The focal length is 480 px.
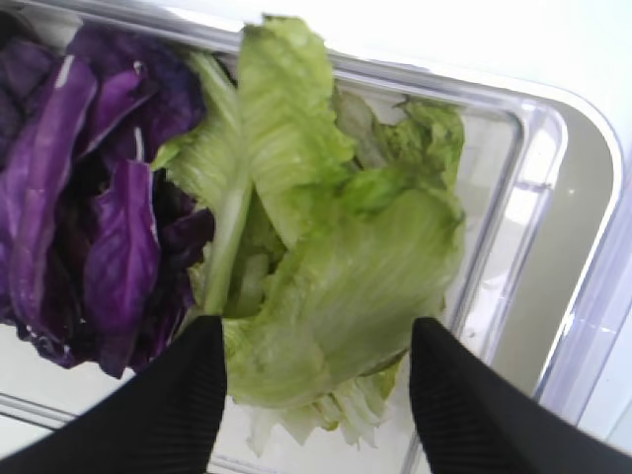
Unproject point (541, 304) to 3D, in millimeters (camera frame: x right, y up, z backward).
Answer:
(84, -31, -183)

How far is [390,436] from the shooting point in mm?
207

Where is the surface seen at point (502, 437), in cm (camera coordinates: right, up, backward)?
(2.6, -3.1, -7.0)

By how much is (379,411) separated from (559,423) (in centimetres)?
10.4

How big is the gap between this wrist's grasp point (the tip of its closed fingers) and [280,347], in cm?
3.4

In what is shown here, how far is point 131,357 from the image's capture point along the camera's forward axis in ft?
0.596

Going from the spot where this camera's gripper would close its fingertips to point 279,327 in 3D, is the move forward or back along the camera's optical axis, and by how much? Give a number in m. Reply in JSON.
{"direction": "forward", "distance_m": 0.030}

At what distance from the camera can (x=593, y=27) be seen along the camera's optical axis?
0.513ft

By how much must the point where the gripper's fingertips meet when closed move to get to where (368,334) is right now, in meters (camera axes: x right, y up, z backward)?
(0.015, 0.001, -0.020)

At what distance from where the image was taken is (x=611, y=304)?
0.595ft

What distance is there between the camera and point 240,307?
17.0 centimetres

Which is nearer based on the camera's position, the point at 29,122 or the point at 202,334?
the point at 202,334

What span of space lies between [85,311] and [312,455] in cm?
11.6

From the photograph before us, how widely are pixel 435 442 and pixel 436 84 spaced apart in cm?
10.0

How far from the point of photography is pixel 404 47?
0.154m

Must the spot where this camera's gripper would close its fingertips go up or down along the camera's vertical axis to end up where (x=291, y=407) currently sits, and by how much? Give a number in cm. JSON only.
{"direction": "down", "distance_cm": 2.9}

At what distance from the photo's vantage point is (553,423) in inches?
2.92

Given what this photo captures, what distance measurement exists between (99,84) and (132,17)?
0.023 meters

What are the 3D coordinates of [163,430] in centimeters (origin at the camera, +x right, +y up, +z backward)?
(-2.5, -3.3, -7.8)

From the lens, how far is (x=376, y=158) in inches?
6.06

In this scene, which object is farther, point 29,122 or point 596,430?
point 596,430

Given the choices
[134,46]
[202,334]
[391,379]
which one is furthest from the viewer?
[391,379]

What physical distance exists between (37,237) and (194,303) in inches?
2.16

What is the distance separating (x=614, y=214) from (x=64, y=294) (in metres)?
0.195

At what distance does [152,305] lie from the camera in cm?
17.0

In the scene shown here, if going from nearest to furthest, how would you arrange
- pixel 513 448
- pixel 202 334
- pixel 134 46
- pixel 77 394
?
1. pixel 513 448
2. pixel 202 334
3. pixel 134 46
4. pixel 77 394
